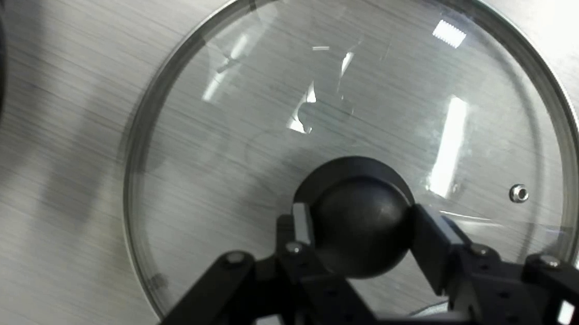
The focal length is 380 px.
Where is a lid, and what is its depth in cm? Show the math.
Pixel: (302, 83)
Edge pixels: (125, 167), (571, 108)
Apparent size = sqrt((571 - 125)^2 + (167 - 108)^2) = 450 px
True size: about 24.2 cm
Distance = focal length * true size / apparent size = 380 * 24.2 / 450 = 20.4 cm
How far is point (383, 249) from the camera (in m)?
0.16
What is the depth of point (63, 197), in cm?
22.1
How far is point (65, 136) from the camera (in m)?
0.21
